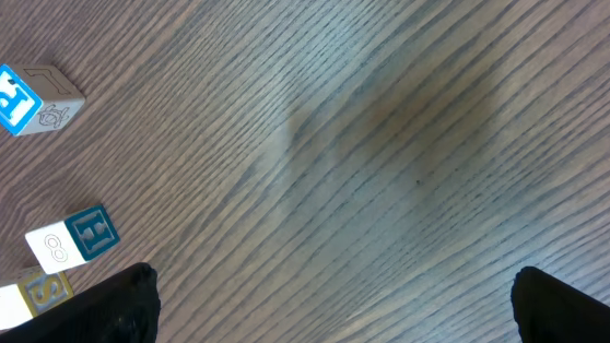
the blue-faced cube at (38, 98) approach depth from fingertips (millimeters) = 125
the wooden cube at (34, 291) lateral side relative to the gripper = left
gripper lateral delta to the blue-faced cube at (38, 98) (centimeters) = 17.7 left
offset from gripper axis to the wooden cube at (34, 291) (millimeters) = 212 left, 114 down
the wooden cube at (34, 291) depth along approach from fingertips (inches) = 4.2
